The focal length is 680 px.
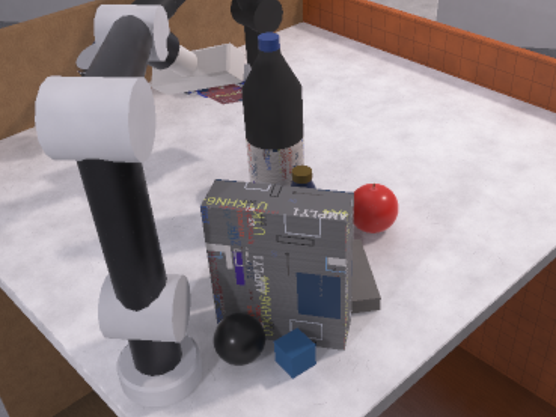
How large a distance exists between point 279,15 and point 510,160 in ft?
1.806

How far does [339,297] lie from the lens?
83.5 centimetres

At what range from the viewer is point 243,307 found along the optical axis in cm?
88.7

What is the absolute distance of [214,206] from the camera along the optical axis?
31.43 inches

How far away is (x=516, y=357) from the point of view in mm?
1760

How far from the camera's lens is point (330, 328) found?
0.872 meters

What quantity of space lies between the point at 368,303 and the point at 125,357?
32.9 cm

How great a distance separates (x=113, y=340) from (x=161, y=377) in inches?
5.17

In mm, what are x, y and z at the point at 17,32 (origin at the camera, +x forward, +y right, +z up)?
(1318, -493, 333)

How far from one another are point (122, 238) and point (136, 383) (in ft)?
0.715

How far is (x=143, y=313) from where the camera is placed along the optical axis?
0.762 meters

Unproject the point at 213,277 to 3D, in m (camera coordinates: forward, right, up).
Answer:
(0.867, -0.082, -0.088)

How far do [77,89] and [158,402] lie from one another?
401 mm

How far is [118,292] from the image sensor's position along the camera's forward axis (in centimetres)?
75.5

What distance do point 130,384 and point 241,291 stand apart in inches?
6.89

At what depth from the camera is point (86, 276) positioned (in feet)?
3.403

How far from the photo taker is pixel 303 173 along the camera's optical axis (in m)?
0.990

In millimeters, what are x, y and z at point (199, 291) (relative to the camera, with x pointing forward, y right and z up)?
(997, -114, -121)
